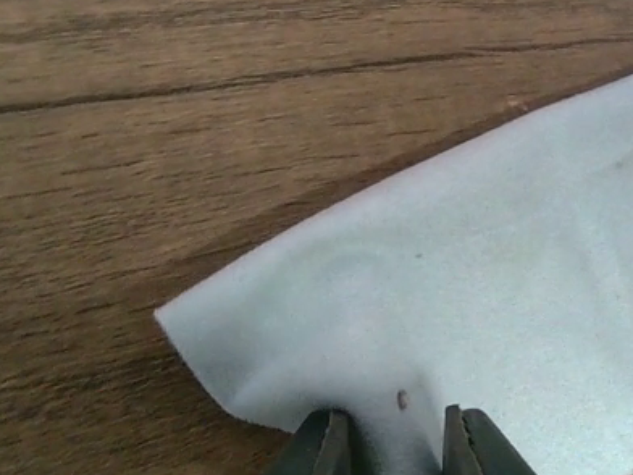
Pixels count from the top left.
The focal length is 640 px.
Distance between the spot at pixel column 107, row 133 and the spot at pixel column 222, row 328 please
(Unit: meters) Roughly 0.034 meters in a straight line.
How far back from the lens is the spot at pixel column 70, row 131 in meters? It's roughly 0.096 meters from the lens.
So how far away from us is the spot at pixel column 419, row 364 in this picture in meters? Around 0.103 meters.
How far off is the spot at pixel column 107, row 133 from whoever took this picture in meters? Somewhere near 0.097 meters.
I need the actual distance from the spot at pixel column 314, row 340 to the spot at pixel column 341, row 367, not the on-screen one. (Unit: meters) Estimated: 0.006 meters.
